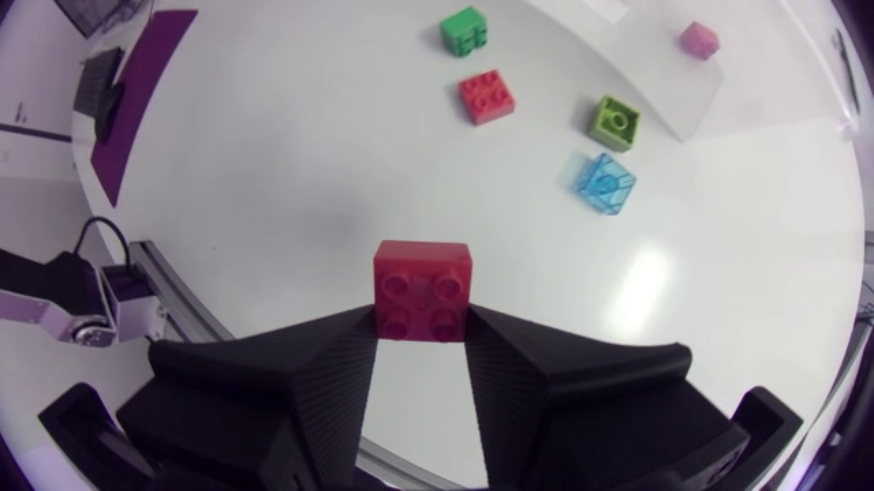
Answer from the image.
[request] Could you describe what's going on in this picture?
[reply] A black two-fingered gripper is holding a toy building brick above a white tabletop. A few more bricks in various colours are scattered across the table, along with a clear plastic-looking item. Part of some other equipment is visible at the left edge.
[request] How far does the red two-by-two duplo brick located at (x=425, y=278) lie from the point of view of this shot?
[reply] Roughly 0.095 m
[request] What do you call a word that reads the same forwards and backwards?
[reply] A word that reads the same in both directions is called a palindrome.
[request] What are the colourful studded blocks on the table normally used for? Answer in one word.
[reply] Building
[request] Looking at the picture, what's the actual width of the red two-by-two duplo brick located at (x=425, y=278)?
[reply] Roughly 0.030 m
